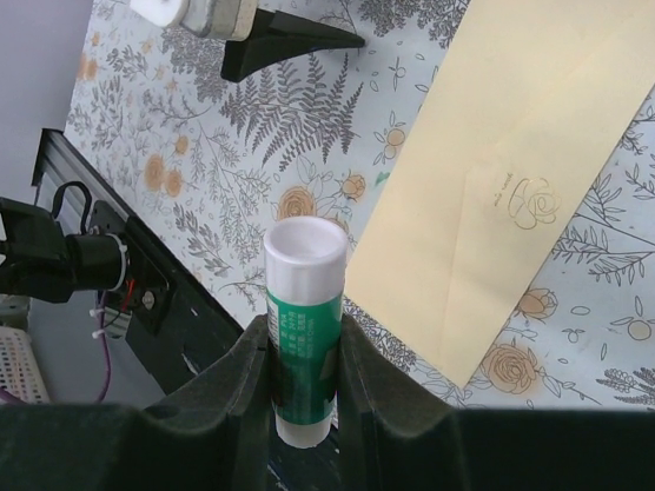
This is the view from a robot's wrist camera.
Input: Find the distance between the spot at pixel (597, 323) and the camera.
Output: Estimated at 22.9 centimeters.
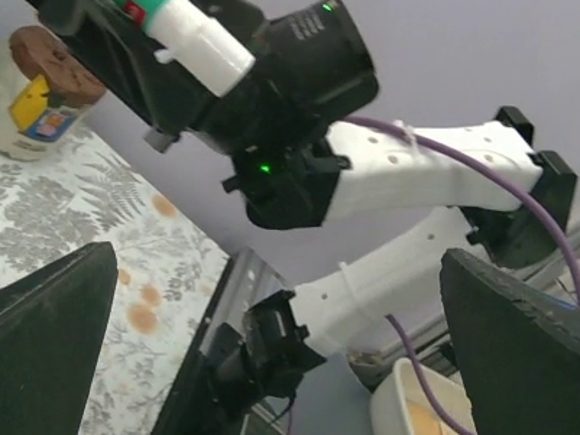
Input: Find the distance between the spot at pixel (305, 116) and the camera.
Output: Estimated at 35.5 centimeters.
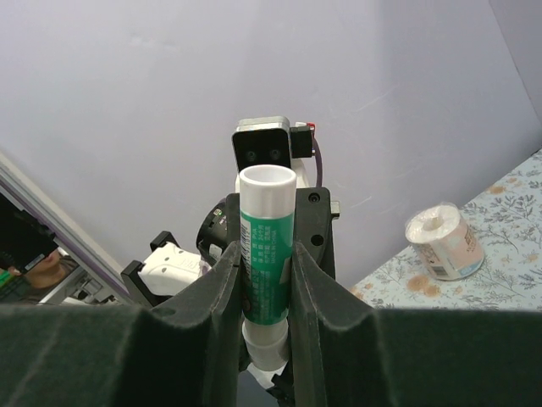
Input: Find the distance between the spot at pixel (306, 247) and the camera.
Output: Estimated at 20.1 centimeters.
